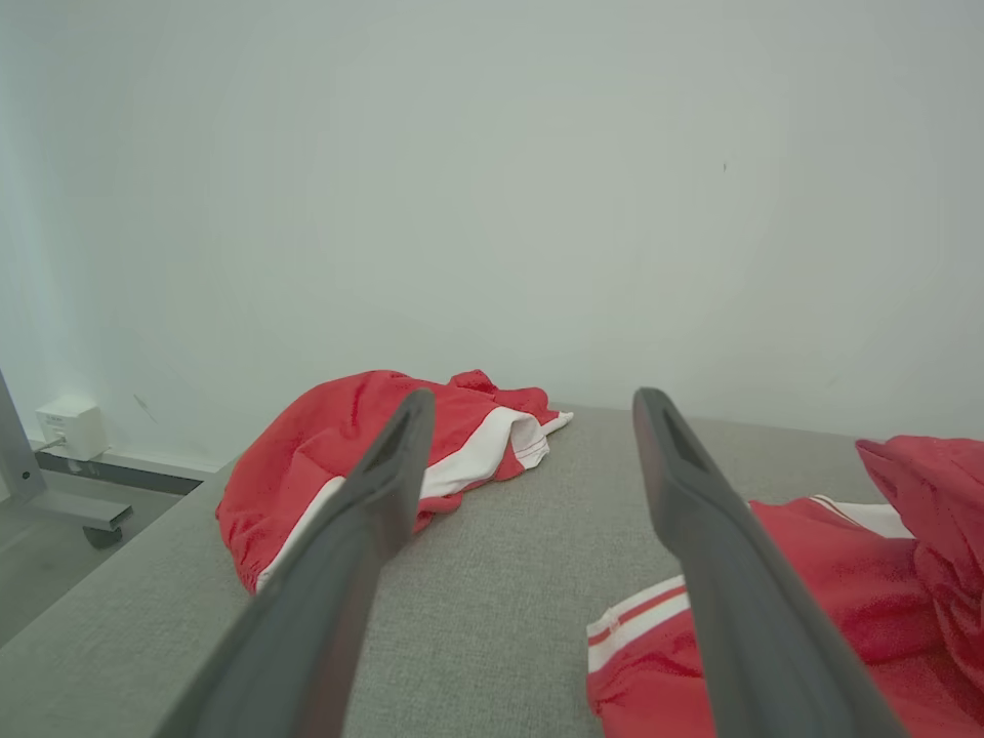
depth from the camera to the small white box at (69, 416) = 79.0 centimetres
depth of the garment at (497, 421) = 36.4 centimetres
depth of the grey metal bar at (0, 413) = 68.5 centimetres
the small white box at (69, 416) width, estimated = 9.9 centimetres
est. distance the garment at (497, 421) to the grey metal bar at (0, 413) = 81.0 centimetres
